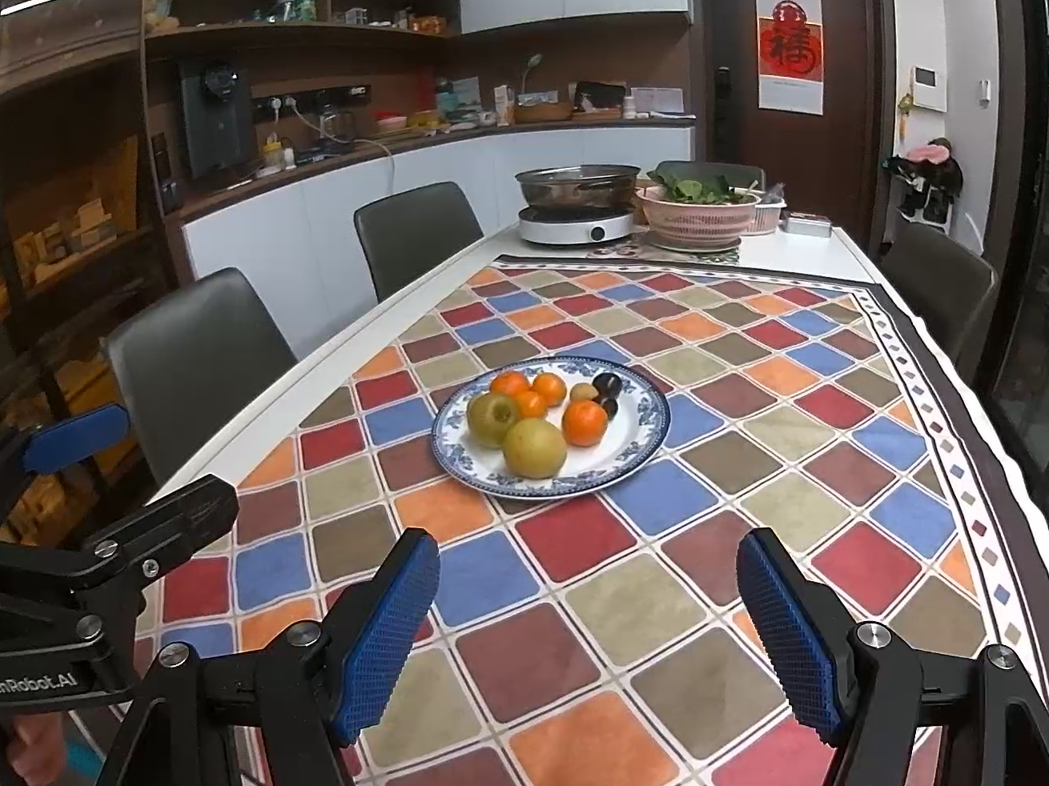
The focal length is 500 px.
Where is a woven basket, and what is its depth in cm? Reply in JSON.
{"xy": [685, 225], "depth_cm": 86.4}
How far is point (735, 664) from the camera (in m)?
0.253
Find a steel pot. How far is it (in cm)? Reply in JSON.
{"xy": [573, 186], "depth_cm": 88.4}
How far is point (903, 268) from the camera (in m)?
0.810
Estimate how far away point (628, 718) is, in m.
0.230
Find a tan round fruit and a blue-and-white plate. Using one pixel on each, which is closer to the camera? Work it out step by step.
Tan round fruit: pixel (533, 446), depth ≈ 37.6 cm
Blue-and-white plate: pixel (636, 435), depth ≈ 43.4 cm
Comparison: 37.6 < 43.4
Closer to the camera: tan round fruit
